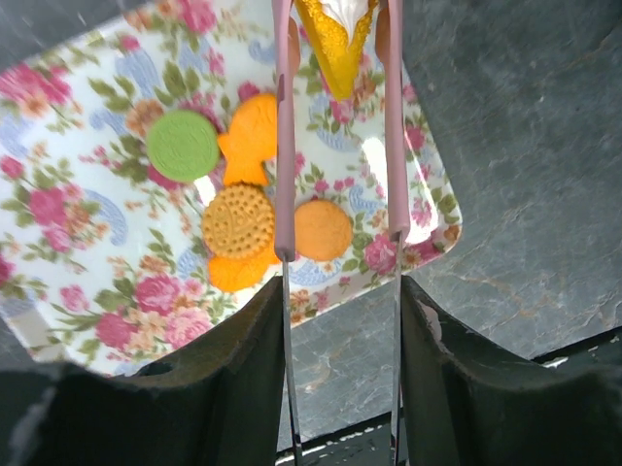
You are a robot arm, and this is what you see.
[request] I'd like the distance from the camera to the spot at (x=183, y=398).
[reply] approx. 57 millimetres
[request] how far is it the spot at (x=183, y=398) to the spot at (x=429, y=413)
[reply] approx. 60 millimetres
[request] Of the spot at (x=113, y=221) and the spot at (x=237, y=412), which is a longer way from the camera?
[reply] the spot at (x=113, y=221)
